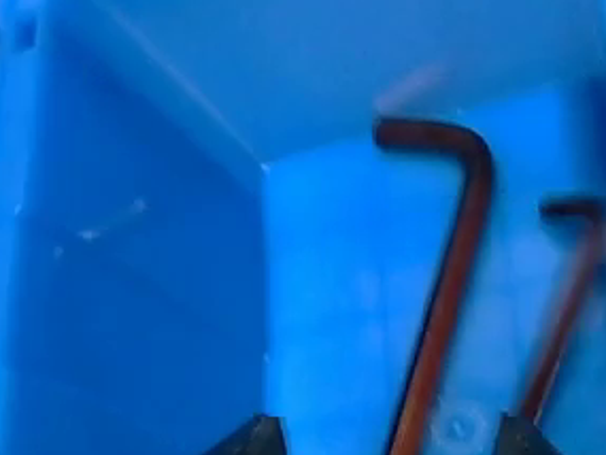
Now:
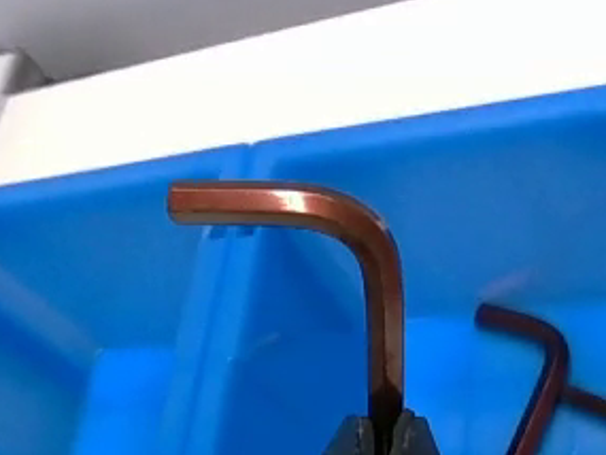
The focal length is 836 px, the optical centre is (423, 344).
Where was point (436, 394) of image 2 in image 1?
[340, 239]
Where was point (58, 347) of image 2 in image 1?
out of view
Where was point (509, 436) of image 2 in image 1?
[432, 274]
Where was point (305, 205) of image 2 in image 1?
moved
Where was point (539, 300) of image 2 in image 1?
[447, 106]
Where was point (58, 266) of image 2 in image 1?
out of view
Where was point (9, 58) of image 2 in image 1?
out of view
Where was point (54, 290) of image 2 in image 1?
out of view
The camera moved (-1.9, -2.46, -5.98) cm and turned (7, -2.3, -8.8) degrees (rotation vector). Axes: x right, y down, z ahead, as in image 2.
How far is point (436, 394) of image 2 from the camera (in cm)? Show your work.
Same point in image 1: (340, 239)
Lens distortion: small
With the camera's turn undone = (340, 239) rotated by (-7, 2.3, 8.8) degrees = (383, 333)
Disparity in y = 333 - 394 = -61 px
Pixels from centre = 333 - 344 = -11 px
Depth = (focal length · move down - pixels from centre · move ahead) / disparity = (836 · (-2.46) - (-11) · (-5.98)) / (-61) = (-2056.56 - 65.78) / (-61) = -2122.34 / (-61) = 34.8 cm
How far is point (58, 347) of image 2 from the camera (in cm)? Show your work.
Same point in image 1: out of view, so can't triangulate
Estimated depth ≈ 39.2 cm
